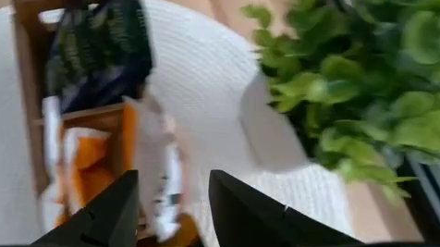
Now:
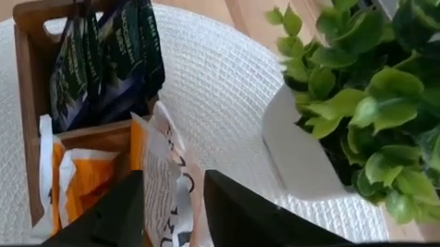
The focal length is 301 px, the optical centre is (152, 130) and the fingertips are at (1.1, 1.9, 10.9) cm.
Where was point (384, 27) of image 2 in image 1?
[338, 22]
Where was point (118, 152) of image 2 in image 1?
[112, 132]
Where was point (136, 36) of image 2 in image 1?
[127, 27]
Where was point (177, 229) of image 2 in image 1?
[166, 192]
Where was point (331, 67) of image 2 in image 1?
[296, 56]
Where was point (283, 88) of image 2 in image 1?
[257, 74]
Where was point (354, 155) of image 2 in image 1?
[314, 130]
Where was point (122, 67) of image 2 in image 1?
[115, 54]
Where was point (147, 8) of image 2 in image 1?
[137, 1]
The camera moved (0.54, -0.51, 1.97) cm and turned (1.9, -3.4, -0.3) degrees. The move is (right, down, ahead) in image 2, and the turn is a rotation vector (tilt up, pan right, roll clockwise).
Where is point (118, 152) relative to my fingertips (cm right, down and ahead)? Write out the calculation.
In image 1: (112, 132)
Lens distortion: small
Corrected for the turn = (112, 132) rotated by (-1.9, 3.4, 0.3) degrees = (130, 142)
Disparity in x = 130 - 118 = 12 px
Pixels from centre = 130 - 152 = -22 px
Depth = (focal length * move right - pixels from centre * move ahead) / disparity = (301 * 0.54 - (-22) * 1.97) / 12 = (162.54 - (-43.34)) / 12 = 205.88 / 12 = 17.2 cm
Right of the camera = (x - centre x) * depth / focal length = (118 - 152) * 17.2 / 301 = -1.9 cm
Down from the camera = (y - centre y) * depth / focal length = (152 - 130) * 17.2 / 301 = 1.3 cm
From the fingertips = (right, down, depth) - fingertips = (-1.9, 1.3, 17.2) - (1.1, 1.9, 10.9) = (-3.0, -0.6, 6.3) cm
Between the fingers? no
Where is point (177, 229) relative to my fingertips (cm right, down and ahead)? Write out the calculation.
In image 1: (166, 192)
Lens distortion: small
Corrected for the turn = (166, 192) rotated by (-1.9, 3.4, 0.3) degrees = (184, 203)
Disparity in y = 203 - 229 = -26 px
Pixels from centre = 203 - 130 = 73 px
Depth = (focal length * move down - pixels from centre * move ahead) / disparity = (301 * (-0.51) - 73 * 1.97) / (-26) = (-153.51 - 143.81) / (-26) = -297.32 / (-26) = 11.4 cm
Right of the camera = (x - centre x) * depth / focal length = (177 - 152) * 11.4 / 301 = 0.9 cm
Down from the camera = (y - centre y) * depth / focal length = (229 - 130) * 11.4 / 301 = 3.7 cm
From the fingertips = (right, down, depth) - fingertips = (0.9, 3.7, 11.4) - (1.1, 1.9, 10.9) = (-0.2, 1.8, 0.5) cm
Between the fingers? no
